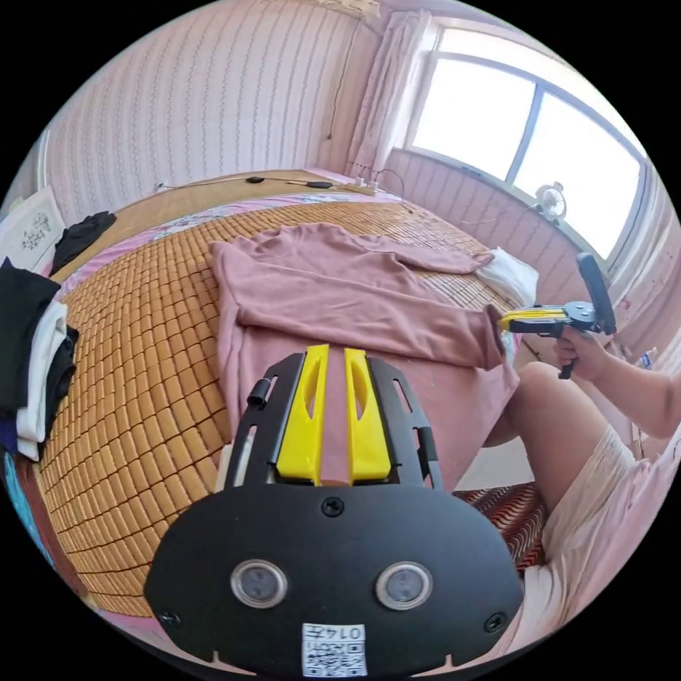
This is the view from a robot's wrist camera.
The distance from the camera to pixel <179, 218> is 70.7 cm.
Looking through the camera, pixel <480, 301> is about 60.4 cm away.
Seen from the camera, pixel <271, 326> lies at a depth of 37.4 cm.
In this photo, of pixel <370, 293> and pixel <440, 426>, the more distant one is pixel <370, 293>.
Pixel <429, 199> lies at roughly 186.6 cm from the camera.
Relative to the camera, pixel <261, 332> sits at a depth of 36.6 cm.
In the real scene, pixel <429, 199> and pixel <261, 332> are separated by 245.5 cm, point to point.
Taking depth into account, pixel <179, 218> and pixel <480, 301> are 134.8 cm apart.
